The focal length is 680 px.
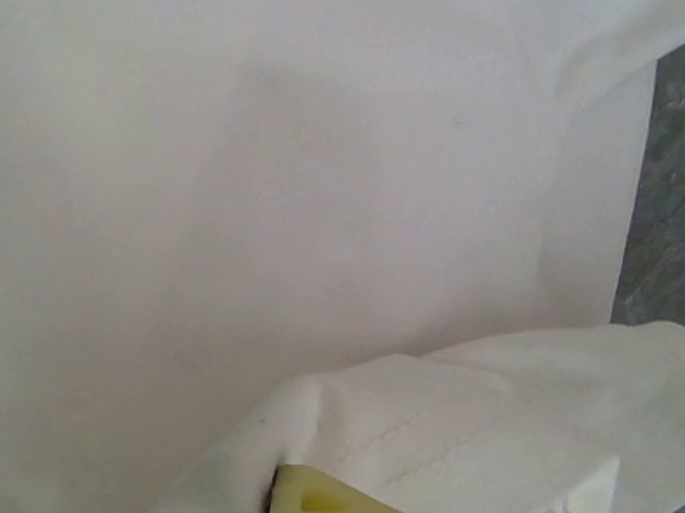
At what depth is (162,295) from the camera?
0.562ft

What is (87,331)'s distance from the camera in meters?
0.160

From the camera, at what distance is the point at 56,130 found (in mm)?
147

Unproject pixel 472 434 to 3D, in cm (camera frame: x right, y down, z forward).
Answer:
(3.2, 4.5, 17.7)

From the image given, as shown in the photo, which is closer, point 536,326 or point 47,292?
point 47,292

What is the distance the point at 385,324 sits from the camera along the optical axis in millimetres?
209

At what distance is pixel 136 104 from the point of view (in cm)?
16.1

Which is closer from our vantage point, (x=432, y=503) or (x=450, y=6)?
(x=432, y=503)

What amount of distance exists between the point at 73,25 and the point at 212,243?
63 millimetres

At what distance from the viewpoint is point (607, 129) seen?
25.7 centimetres

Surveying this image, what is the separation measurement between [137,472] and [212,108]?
0.317ft

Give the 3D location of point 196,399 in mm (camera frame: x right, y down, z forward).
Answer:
(-39, 38, 179)

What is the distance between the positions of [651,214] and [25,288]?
232 millimetres

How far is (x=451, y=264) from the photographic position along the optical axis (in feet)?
0.720

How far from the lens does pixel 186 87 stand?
16.9cm

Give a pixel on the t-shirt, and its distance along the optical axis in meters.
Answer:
(280, 151), 0.185 meters

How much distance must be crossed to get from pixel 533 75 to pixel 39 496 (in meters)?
0.196

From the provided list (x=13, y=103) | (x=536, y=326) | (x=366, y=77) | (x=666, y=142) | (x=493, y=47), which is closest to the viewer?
(x=13, y=103)
